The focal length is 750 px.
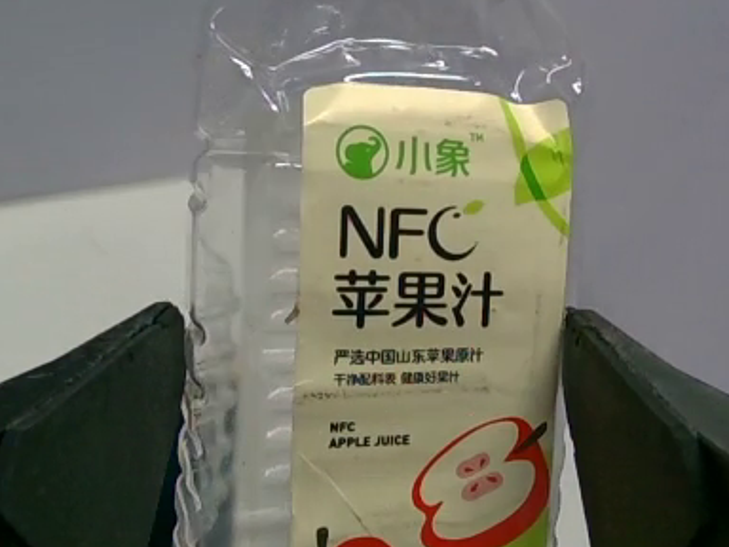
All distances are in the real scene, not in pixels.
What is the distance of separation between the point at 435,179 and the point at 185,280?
60.5cm

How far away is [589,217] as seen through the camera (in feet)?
2.889

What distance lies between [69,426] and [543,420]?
8.0 centimetres

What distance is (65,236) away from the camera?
0.674m

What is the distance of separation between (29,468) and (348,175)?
64 mm

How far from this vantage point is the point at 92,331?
635 millimetres

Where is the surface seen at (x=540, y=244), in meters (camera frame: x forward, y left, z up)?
(0.130, -0.031, 0.005)

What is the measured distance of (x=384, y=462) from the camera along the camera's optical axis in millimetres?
131

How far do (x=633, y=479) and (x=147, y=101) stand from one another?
2.129 feet

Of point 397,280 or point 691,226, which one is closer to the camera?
point 397,280

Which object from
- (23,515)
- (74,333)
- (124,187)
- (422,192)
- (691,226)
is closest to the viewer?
(23,515)

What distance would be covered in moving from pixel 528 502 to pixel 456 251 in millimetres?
49

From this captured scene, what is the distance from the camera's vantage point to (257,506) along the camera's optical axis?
0.131 meters

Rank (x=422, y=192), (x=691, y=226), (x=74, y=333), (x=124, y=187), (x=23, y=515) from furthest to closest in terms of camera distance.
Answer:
(x=691, y=226), (x=124, y=187), (x=74, y=333), (x=422, y=192), (x=23, y=515)

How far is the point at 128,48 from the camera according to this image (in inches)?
24.18

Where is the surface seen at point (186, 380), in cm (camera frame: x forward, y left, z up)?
(14.3, 3.3, -2.0)

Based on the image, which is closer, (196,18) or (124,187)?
(196,18)

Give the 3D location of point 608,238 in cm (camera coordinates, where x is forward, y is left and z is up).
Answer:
(86.6, -28.8, 4.2)

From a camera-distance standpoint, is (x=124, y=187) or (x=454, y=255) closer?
(x=454, y=255)

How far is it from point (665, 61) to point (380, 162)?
0.748 meters

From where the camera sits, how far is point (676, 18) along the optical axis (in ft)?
2.457

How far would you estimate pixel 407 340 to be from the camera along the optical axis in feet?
0.419

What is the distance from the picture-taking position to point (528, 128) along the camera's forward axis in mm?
128
